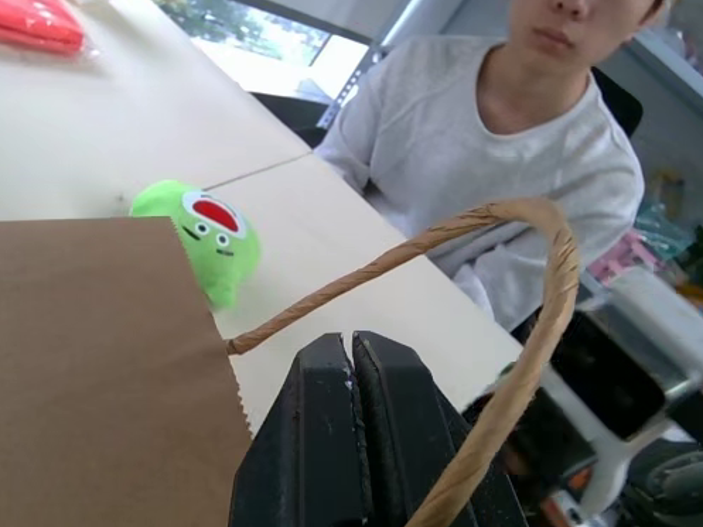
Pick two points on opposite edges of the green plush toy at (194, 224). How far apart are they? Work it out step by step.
Actual size: about 8.5 cm
Edge pixels: (157, 184), (244, 277)
Apparent size = sqrt((244 - 157)^2 + (277 - 184)^2) = 127 px
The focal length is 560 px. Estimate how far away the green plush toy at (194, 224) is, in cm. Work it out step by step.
Depth = focal length * actual size / apparent size = 560 * 8.5 / 127 = 37.5 cm
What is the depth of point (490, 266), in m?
0.785
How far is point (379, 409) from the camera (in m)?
0.070
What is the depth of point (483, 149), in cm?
77.5
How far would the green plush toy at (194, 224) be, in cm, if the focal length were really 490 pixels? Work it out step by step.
Depth = focal length * actual size / apparent size = 490 * 8.5 / 127 = 32.8 cm
